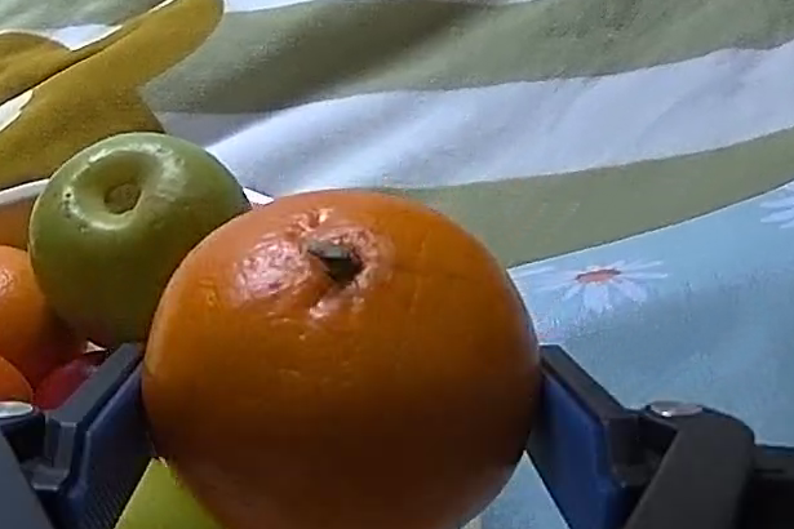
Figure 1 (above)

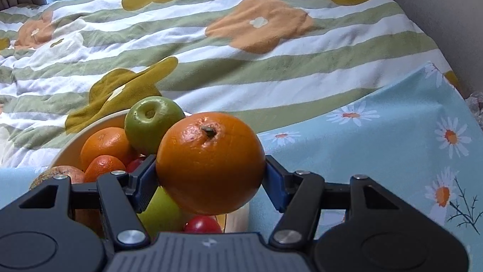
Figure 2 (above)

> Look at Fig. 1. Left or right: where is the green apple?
left
